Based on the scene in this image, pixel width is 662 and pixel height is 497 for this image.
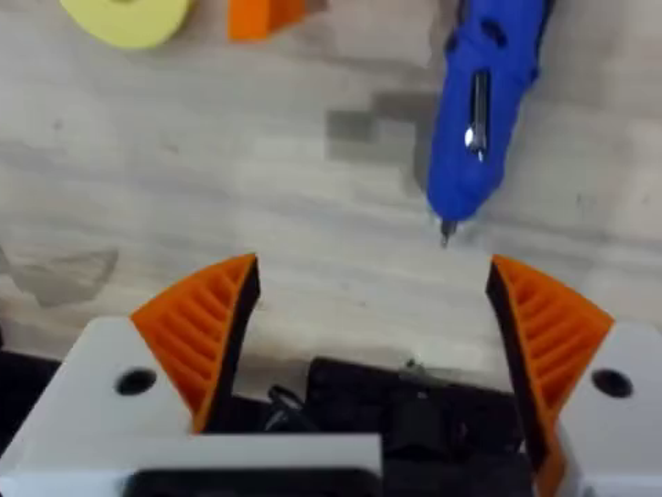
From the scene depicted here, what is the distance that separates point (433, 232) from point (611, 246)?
0.13 m

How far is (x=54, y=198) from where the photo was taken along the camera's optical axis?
0.41 metres

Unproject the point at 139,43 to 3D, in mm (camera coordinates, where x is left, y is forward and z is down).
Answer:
(120, 324, -130)

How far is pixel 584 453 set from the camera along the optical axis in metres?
0.09

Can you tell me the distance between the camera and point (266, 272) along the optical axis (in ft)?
1.38

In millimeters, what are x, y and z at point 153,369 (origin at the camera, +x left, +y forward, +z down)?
(40, 118, 27)

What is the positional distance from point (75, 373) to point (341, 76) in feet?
0.86

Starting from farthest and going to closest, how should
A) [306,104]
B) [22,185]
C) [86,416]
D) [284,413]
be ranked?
[284,413], [22,185], [306,104], [86,416]

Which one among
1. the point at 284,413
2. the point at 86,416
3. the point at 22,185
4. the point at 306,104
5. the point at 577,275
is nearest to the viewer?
the point at 86,416

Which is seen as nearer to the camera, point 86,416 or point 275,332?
point 86,416

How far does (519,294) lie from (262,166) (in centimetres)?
25.6

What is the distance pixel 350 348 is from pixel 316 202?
14.5 cm

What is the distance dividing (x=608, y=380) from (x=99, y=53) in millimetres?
360

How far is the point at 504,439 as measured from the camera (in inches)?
17.83

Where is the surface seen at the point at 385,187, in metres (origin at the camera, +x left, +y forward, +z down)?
(-0.040, 0.365, -0.045)

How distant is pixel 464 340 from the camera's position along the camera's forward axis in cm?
42.6

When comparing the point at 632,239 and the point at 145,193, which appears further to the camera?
the point at 145,193

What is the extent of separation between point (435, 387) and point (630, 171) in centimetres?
23.2

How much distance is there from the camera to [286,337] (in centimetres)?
45.4

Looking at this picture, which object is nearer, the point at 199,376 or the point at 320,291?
the point at 199,376

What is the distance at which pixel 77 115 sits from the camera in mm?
373

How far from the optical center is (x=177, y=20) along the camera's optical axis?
1.026 ft

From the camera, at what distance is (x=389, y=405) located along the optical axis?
0.43m
